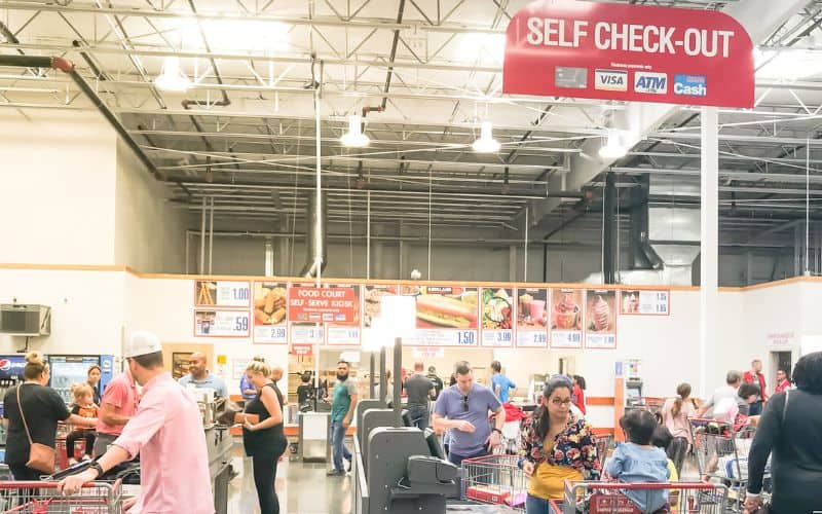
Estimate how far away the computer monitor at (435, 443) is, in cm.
529.3
